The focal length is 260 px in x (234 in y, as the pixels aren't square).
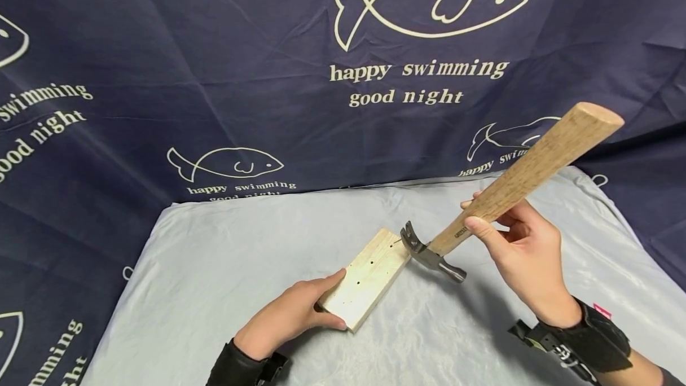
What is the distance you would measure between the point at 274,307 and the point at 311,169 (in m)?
0.319

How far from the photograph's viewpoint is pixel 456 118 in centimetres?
44.3

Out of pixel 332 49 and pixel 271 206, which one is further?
pixel 271 206

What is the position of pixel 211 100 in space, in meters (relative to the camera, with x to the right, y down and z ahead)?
(-0.207, -0.161, 0.422)

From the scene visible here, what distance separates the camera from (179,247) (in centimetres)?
59.0

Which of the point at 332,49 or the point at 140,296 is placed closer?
the point at 332,49

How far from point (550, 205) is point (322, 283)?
537 mm

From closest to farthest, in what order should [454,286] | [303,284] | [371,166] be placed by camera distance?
[303,284] < [454,286] < [371,166]

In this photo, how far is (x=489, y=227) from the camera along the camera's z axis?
0.990 ft

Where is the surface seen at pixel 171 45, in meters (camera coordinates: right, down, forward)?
(-0.222, -0.213, 0.350)

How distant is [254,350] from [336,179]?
0.390m

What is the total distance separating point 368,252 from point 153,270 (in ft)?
1.464

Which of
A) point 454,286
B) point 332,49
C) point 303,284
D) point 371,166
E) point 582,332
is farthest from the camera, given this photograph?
point 371,166

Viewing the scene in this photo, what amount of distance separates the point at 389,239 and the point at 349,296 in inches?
5.59

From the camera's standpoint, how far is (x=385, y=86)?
0.417 m

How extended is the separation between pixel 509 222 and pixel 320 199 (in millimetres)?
422

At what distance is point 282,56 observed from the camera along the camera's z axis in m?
0.373

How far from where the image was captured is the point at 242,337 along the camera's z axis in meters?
0.333

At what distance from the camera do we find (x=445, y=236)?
372 millimetres

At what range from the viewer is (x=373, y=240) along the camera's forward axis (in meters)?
0.519

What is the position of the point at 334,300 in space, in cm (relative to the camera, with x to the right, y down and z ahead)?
(-1.3, 20.2, 44.6)

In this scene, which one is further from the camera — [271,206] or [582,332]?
[271,206]

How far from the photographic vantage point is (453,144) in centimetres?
50.3
